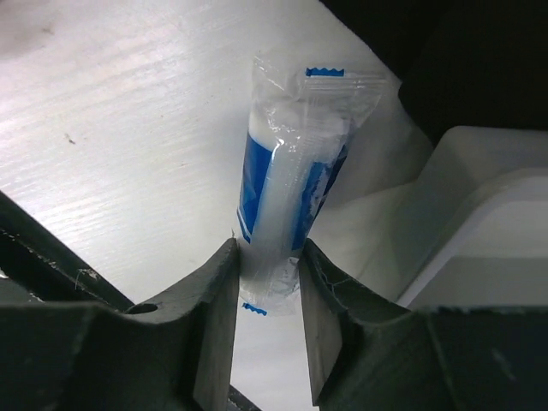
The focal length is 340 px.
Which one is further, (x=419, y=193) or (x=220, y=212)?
(x=220, y=212)

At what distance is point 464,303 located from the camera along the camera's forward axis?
0.155 m

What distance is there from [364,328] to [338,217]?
129 millimetres

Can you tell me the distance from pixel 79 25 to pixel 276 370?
28.1cm

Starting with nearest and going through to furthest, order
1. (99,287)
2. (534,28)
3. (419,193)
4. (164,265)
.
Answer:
(534,28)
(419,193)
(164,265)
(99,287)

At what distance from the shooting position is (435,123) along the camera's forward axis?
113 mm

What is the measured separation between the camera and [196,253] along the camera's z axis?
180mm

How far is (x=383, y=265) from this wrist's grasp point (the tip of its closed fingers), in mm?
56

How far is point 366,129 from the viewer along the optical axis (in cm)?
13.6

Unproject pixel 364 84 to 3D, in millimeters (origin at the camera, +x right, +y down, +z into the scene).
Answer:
(32, -43, 118)

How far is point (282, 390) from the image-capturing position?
12.77 inches

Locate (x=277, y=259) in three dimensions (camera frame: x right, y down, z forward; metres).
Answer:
(0.002, 0.020, 0.128)

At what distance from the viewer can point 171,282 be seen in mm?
195

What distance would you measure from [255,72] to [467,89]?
0.068m

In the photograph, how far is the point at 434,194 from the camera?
0.113m

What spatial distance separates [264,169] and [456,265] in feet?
0.391

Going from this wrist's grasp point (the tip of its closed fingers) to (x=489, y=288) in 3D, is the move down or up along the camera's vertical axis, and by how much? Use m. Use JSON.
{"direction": "down", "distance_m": 0.023}

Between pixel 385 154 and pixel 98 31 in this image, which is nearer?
pixel 98 31

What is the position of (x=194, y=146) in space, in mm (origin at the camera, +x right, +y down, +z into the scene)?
(-32, -24, 136)

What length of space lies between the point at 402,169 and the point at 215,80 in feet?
0.293

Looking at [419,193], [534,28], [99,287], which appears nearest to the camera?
[534,28]

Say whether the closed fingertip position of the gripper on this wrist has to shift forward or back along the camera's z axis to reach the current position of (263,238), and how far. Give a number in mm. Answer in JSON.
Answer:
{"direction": "back", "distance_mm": 27}

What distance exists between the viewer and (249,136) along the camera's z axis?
10.8 centimetres

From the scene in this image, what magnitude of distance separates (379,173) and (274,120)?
0.232 ft

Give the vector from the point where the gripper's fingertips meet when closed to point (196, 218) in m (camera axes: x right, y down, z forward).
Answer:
(-0.036, -0.011, 0.013)

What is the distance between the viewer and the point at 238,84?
12.0 cm

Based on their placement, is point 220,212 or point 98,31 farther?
point 220,212
